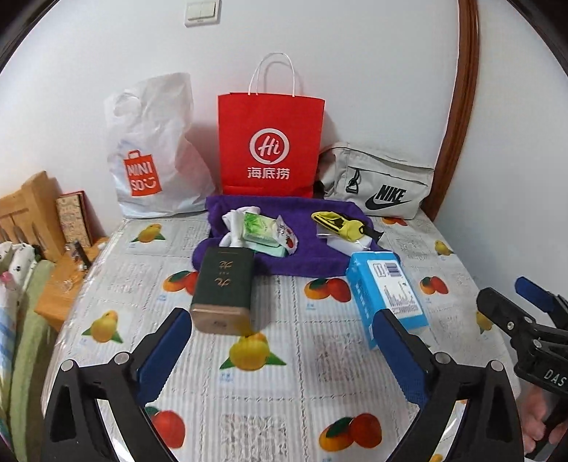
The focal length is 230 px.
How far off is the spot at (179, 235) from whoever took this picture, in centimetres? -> Somewhere near 45 cm.
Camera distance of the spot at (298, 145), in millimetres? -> About 475 mm.
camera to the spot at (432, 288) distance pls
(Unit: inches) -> Around 15 in.
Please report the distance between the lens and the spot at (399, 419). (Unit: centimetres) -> The depth is 19 cm.
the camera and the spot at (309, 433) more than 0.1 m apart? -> Yes
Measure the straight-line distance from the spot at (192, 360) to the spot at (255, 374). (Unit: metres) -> Approximately 0.09 m.
